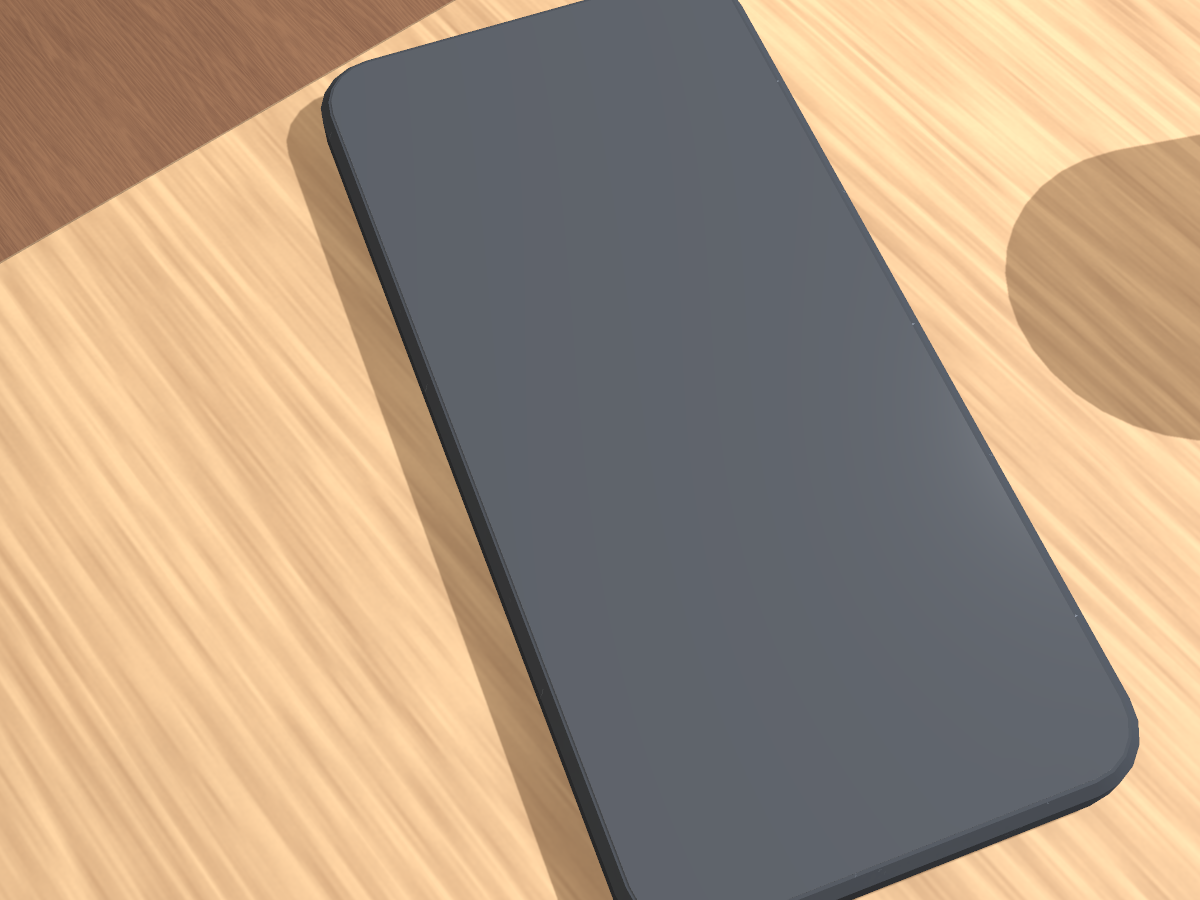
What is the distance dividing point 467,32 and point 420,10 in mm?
1321

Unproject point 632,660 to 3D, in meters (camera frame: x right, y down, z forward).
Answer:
(0.004, 0.029, 0.221)

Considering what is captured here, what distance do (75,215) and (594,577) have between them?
51.37 inches

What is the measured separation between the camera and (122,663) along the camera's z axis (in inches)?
9.01

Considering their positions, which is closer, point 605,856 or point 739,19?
point 605,856

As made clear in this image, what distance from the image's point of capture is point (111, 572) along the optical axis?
23.6cm

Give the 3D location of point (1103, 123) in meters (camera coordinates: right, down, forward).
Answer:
(0.087, -0.057, 0.277)

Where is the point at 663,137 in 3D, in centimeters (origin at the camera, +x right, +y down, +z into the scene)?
(1.1, -5.2, 26.4)

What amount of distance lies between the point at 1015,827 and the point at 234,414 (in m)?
0.130

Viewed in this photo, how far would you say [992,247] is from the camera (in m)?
0.264

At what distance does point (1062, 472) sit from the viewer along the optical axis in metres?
0.245

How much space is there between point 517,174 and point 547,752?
0.312ft

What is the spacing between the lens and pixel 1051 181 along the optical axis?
27.1 centimetres

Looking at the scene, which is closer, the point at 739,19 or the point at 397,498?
the point at 397,498

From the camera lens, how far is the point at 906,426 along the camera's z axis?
9.40 inches

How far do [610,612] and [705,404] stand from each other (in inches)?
1.45

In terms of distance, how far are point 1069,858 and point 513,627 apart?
0.082 meters

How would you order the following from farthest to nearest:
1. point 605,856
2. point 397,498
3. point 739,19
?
1. point 739,19
2. point 397,498
3. point 605,856

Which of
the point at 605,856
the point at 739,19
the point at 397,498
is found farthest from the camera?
the point at 739,19

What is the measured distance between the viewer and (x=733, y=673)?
220 millimetres

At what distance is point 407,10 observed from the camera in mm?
1541

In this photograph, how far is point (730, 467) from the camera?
9.27 inches

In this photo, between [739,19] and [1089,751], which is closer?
[1089,751]
